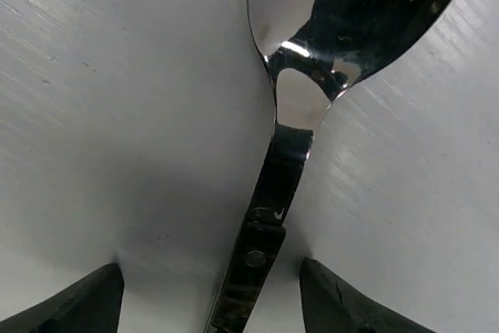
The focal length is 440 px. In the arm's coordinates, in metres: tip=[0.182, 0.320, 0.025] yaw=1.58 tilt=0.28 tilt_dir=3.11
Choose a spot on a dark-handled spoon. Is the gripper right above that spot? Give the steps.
Dark-handled spoon: at (277, 170)
Spot straight below the gripper: (210, 268)
Error right in the picture ≈ 0.019 m
Error up in the picture ≈ 0.043 m
Picture right, in the arm's axes = (cos(yaw), sin(yaw)) = (cos(1.58), sin(1.58)) = (-0.009, 1.000)
Picture up, in the arm's axes = (-sin(yaw), cos(yaw)) = (-1.000, -0.009)
Move = error right × picture right + error up × picture up = 0.019 × (-0.009, 1.000) + 0.043 × (-1.000, -0.009) = (-0.043, 0.019) m
New position = tip + move = (0.182, 0.320) + (-0.043, 0.019) = (0.139, 0.339) m
Distance to move = √((-0.043)² + 0.019²) = 0.047 m
Lined up (within 0.02 m)? 0.047 ≥ 0.02, so no
